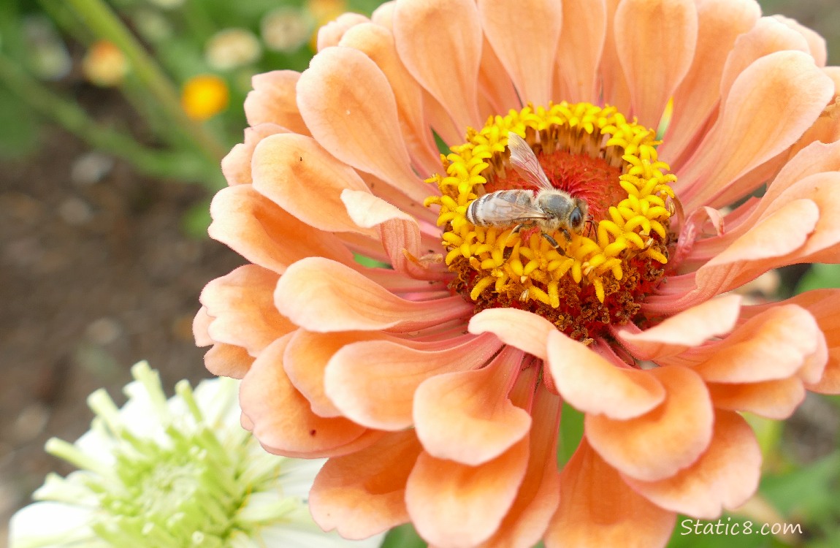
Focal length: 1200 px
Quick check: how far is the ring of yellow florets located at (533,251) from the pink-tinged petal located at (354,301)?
2.2 cm.
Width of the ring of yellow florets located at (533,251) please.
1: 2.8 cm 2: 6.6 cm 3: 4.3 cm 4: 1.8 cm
1
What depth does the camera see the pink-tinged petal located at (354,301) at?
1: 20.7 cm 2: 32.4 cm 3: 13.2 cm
3
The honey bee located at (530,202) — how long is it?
1.2 cm.
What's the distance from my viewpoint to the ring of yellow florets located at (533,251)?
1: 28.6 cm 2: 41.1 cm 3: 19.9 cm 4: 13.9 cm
4
